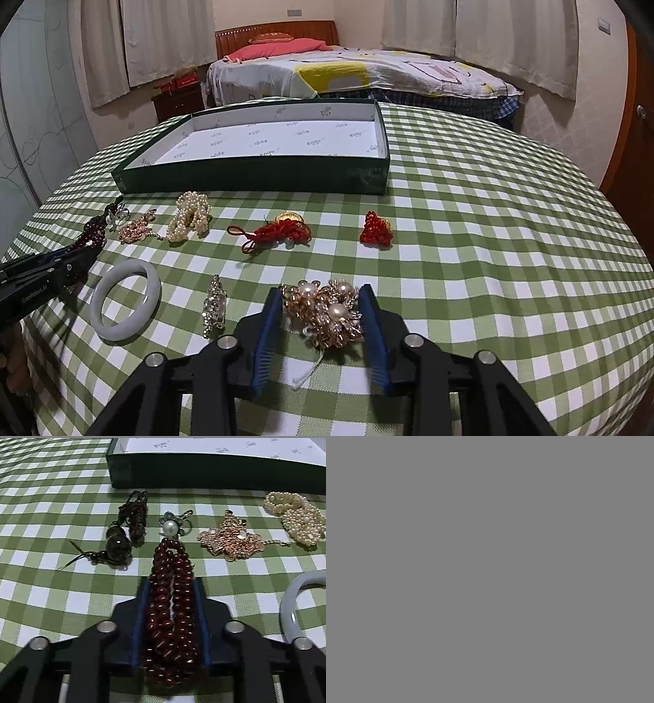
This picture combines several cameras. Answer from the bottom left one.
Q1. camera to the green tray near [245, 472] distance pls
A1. 17.8 centimeters

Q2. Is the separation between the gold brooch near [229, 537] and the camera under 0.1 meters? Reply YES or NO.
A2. NO

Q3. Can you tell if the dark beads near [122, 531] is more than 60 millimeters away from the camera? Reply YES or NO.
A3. YES

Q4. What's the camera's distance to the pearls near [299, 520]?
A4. 15.8 centimeters

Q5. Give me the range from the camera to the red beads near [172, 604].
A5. 10.9 centimeters

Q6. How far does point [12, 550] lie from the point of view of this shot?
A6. 15.2 centimeters

